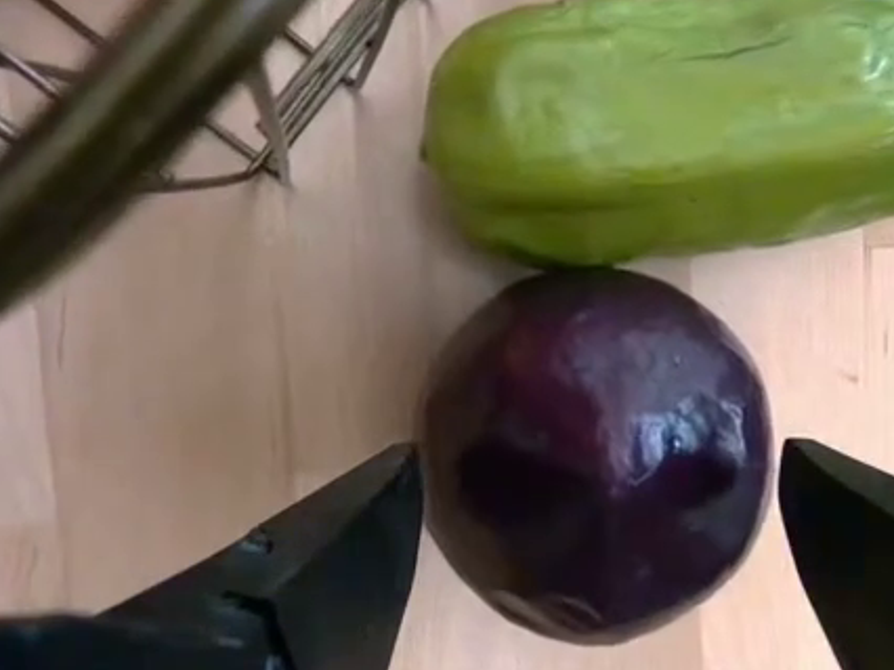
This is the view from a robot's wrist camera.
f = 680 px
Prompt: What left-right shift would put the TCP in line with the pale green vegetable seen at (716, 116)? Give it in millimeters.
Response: Close to 21 mm right.

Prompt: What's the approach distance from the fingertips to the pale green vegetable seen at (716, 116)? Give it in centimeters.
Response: About 2.7 cm.

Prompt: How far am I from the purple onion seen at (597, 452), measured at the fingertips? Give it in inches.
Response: My estimate: 0.3 in.

